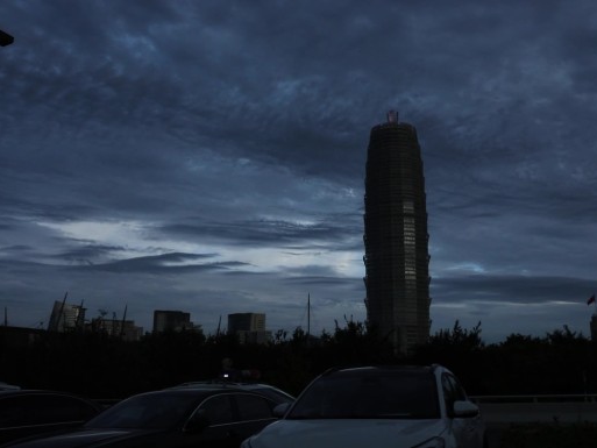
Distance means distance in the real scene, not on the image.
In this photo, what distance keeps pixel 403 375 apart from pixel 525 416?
2379 cm

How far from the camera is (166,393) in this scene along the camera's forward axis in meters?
9.62

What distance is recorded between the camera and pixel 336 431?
20.6ft

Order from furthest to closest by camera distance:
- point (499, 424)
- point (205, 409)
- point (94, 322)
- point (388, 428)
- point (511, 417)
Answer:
1. point (94, 322)
2. point (511, 417)
3. point (499, 424)
4. point (205, 409)
5. point (388, 428)

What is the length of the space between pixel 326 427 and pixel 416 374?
62.0 inches

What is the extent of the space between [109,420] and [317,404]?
124 inches

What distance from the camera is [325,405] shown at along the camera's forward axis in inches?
288

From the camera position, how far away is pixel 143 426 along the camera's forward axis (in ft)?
28.7

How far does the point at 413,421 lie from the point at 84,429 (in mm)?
4243

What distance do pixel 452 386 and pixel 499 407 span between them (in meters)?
24.4

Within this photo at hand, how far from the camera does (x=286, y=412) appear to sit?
741 cm

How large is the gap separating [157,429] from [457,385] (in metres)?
3.78

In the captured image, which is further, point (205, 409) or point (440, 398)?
point (205, 409)

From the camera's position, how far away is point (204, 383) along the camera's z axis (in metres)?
12.1

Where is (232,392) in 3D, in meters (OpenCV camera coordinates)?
(-0.96, 2.44, 10.24)

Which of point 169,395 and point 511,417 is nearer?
point 169,395

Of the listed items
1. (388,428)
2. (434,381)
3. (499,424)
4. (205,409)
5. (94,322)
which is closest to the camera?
(388,428)

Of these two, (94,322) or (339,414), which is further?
(94,322)

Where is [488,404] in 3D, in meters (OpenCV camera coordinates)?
(8.97, 8.53, 33.10)

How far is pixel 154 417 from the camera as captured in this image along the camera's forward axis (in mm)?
8993

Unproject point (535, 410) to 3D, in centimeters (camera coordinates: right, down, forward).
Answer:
(1043, 818, 3068)

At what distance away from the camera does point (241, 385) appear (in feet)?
38.3

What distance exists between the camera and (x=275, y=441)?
6.21m
